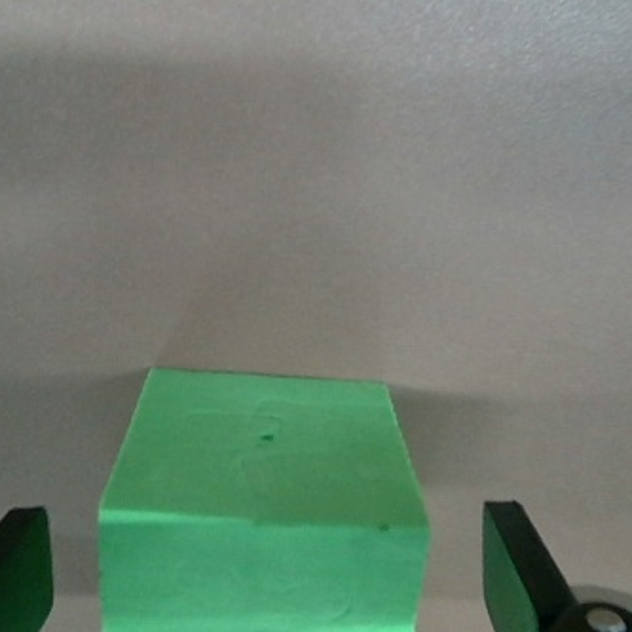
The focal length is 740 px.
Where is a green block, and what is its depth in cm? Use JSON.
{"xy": [266, 530], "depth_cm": 13.0}
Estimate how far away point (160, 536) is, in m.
0.129
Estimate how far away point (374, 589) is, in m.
0.133
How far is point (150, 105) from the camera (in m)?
0.169
